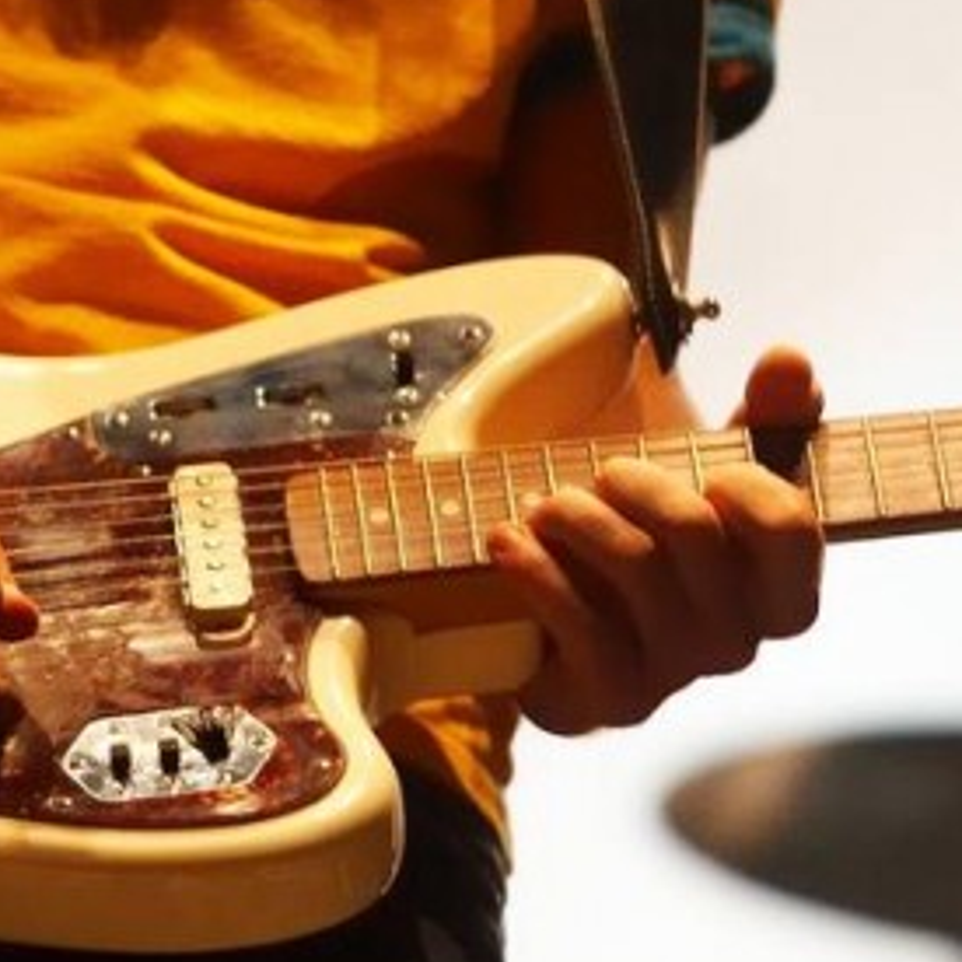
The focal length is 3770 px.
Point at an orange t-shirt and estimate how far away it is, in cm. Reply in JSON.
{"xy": [82, 99], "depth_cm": 148.9}
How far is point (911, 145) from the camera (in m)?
1.81
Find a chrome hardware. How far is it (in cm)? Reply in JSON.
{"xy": [302, 393], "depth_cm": 138.2}
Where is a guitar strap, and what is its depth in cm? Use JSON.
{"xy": [652, 50], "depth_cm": 146.7}
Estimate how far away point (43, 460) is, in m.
1.36
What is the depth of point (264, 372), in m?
1.39
